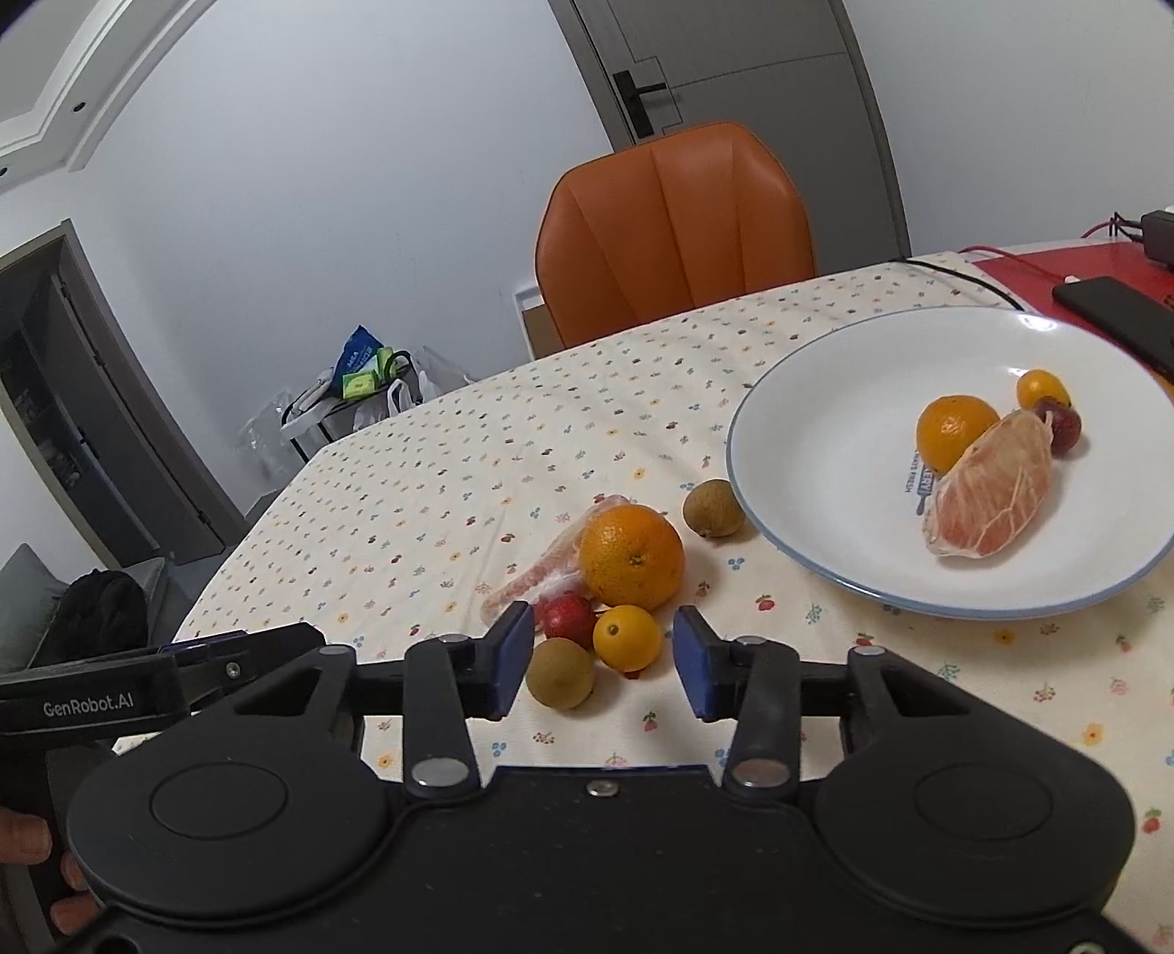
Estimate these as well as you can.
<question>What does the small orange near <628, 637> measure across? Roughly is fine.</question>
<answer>About 3 cm, judging by the image.</answer>
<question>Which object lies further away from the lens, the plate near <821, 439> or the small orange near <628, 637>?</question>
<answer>The plate is further.</answer>
